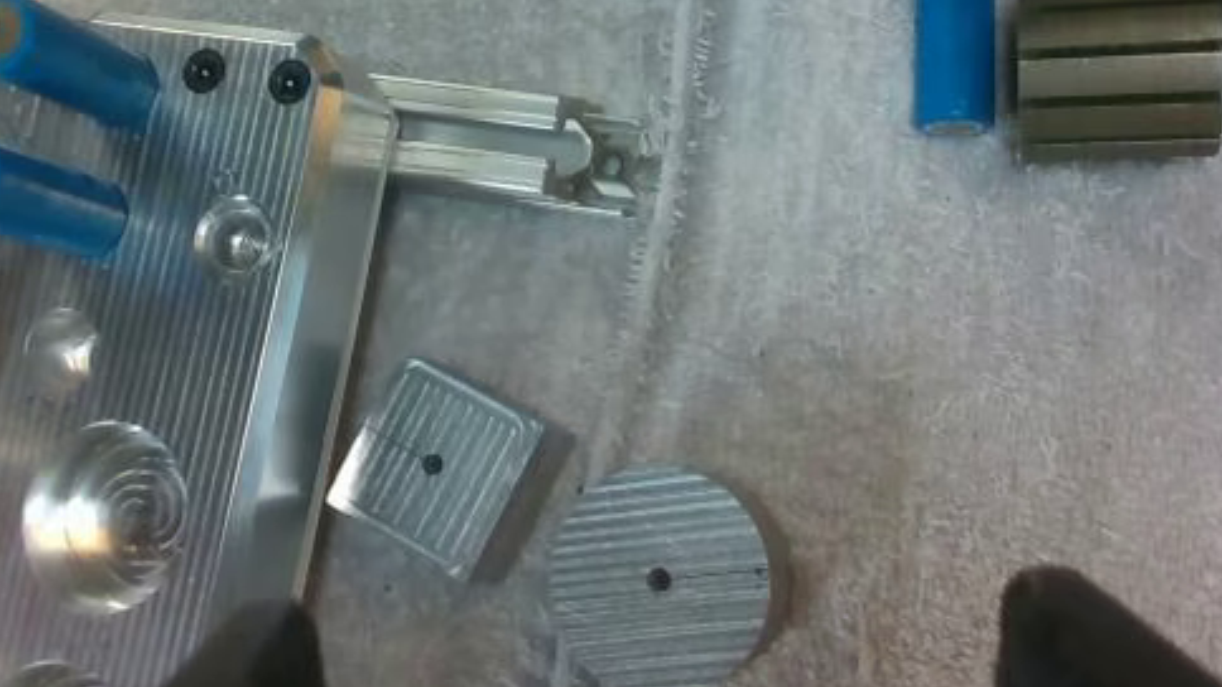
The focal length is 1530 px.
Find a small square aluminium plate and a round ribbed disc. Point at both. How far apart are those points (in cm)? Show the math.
Small square aluminium plate: pixel (440, 465), depth ≈ 35.3 cm
Round ribbed disc: pixel (662, 579), depth ≈ 33.1 cm
Difference across the image ≈ 5.4 cm
Depth difference = 35.3 - 33.1 = 2.2 cm
Total distance = sqrt(difference across the image^2 + depth difference^2) = sqrt(5.4^2 + 2.2^2) = 5.8 cm
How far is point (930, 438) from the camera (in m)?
0.349
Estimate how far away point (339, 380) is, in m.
0.364
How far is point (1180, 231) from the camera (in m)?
0.342
